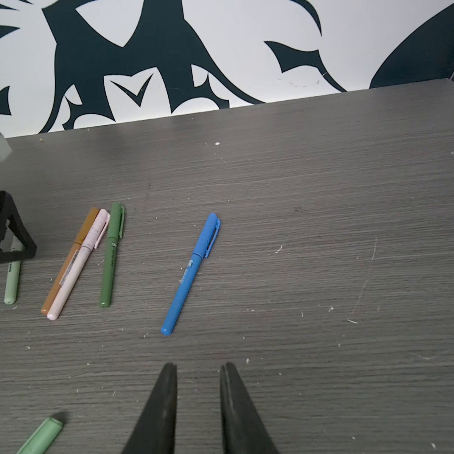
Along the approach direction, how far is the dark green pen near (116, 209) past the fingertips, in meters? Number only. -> 0.25
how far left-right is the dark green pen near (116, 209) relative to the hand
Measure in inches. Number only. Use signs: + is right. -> -4
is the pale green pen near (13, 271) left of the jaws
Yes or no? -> Yes
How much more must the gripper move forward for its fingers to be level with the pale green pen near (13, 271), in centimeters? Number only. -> 19
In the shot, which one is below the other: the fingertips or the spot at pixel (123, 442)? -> The spot at pixel (123, 442)
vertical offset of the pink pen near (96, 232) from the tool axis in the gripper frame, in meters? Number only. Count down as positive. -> 0.06
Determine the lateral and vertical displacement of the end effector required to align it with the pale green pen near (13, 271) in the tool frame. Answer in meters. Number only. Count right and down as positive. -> (-0.22, 0.09)
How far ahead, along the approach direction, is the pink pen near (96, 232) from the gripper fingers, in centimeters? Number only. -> 22
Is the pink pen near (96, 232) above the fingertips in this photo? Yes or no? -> Yes
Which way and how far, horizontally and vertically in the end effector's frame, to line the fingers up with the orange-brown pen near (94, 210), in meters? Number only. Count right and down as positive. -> (-0.14, 0.04)
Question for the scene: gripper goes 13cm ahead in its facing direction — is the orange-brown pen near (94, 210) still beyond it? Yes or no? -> Yes
